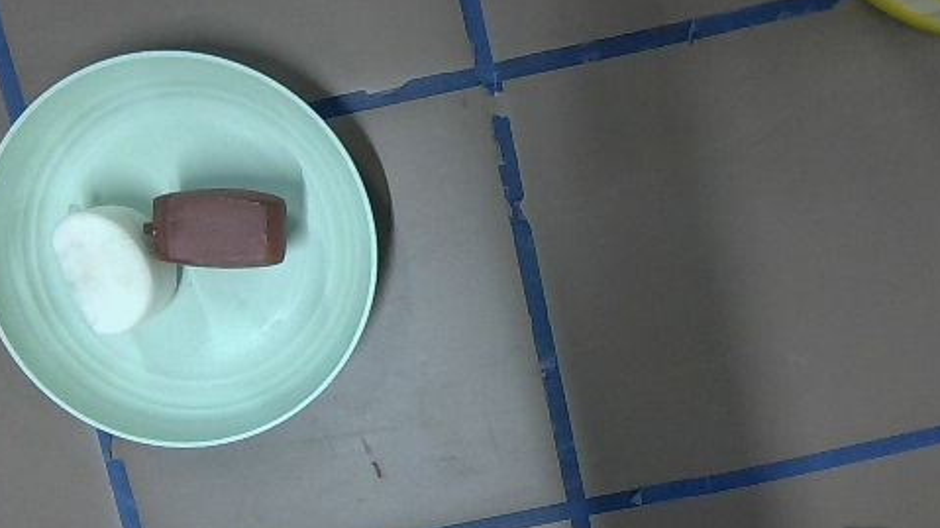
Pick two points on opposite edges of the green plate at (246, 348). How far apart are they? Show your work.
Real size ≈ 20.0 cm
Edge pixels: (175, 52), (175, 444)
Size in pixels = 444 - 52 = 392 px
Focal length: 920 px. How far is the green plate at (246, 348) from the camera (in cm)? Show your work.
Depth = focal length · real size / size in pixels = 920 · 20.0 / 392 = 46.9 cm
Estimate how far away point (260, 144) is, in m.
0.468
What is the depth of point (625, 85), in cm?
46.6
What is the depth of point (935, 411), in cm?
49.9
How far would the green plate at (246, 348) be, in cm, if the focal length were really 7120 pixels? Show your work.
Depth = focal length · real size / size in pixels = 7120 · 20.0 / 392 = 363.3 cm
